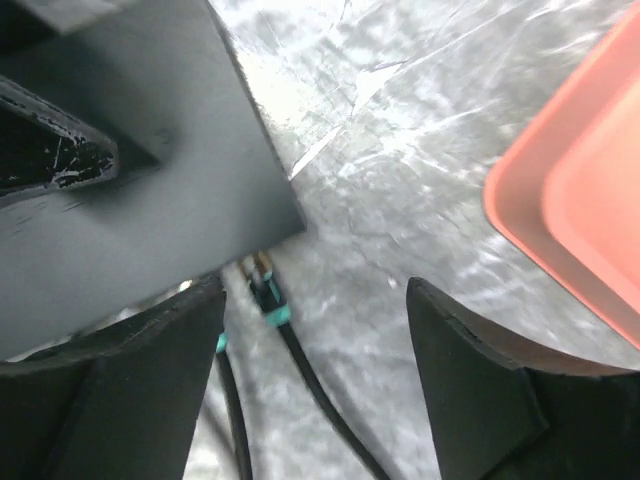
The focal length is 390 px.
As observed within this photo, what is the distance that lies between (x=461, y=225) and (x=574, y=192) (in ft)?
0.157

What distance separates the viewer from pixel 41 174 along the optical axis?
0.104m

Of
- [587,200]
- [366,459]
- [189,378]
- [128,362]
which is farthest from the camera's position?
[366,459]

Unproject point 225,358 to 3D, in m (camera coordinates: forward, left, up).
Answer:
(0.179, 0.046, -0.055)

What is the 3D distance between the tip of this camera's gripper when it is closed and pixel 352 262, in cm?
3.9

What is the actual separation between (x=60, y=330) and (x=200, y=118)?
102mm

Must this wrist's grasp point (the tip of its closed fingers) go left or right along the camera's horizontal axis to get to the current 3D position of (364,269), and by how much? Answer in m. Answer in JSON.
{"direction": "right", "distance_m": 0.023}

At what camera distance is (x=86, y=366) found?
0.067 meters

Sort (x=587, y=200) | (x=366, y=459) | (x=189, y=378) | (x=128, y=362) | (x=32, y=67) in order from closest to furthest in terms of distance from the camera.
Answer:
(x=128, y=362)
(x=189, y=378)
(x=32, y=67)
(x=587, y=200)
(x=366, y=459)

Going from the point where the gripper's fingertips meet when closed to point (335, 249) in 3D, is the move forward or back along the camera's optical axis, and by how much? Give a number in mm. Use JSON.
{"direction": "forward", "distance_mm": 33}

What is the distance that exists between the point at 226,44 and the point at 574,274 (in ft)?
0.570

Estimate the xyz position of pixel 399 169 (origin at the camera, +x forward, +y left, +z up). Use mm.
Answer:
(177, -32, 31)

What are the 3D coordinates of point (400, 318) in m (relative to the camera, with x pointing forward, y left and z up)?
(0.191, -0.035, -0.039)

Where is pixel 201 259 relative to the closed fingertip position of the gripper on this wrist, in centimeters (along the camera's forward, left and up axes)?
(0.5, 4.4, 1.0)

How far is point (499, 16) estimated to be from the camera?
16.7 centimetres

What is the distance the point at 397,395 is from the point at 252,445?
0.078 meters

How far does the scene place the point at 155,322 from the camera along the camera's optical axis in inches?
3.81

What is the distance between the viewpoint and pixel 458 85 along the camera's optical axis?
0.562 feet

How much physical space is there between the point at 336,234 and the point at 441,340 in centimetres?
9.0

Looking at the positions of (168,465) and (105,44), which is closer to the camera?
(168,465)

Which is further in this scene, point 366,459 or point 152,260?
point 366,459

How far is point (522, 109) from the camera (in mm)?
175

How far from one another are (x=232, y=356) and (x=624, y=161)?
196 mm

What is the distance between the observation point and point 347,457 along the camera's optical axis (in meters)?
0.204

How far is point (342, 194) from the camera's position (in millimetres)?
178

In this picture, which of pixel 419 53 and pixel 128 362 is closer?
pixel 128 362

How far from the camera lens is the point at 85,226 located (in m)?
0.149
